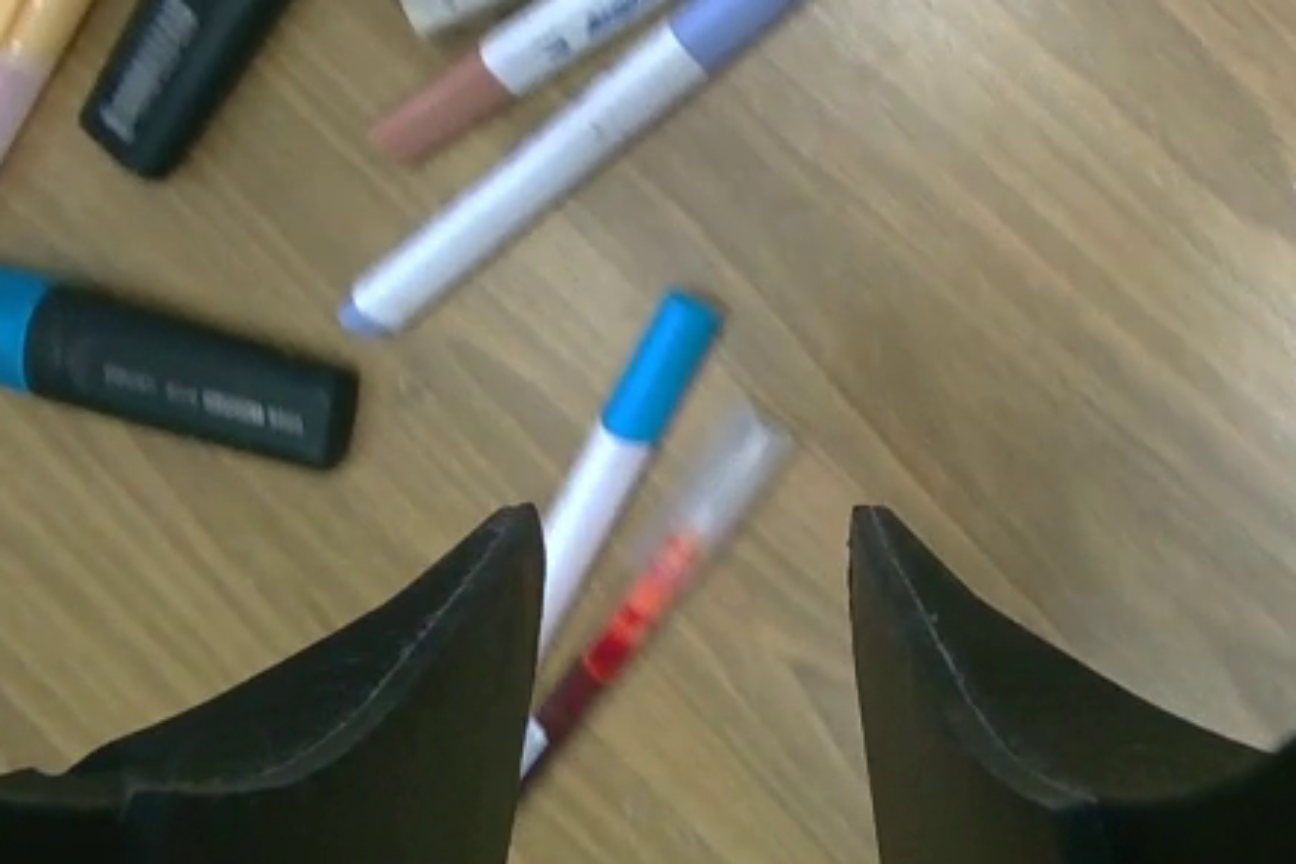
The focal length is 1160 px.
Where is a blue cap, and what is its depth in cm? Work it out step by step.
Location: (677, 345)
Edge pixels: (625, 438), (700, 298)
Size in pixels = √((700 − 625)² + (438 − 298)²) = 159 px
True size ≈ 3.2 cm
Distance = focal length × true size ÷ size in pixels = 1160 × 3.2 ÷ 159 = 23.3 cm
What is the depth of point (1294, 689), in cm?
21.9
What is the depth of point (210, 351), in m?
0.248
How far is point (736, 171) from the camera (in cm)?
22.9
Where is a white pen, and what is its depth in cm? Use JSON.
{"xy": [668, 66], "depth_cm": 21.9}
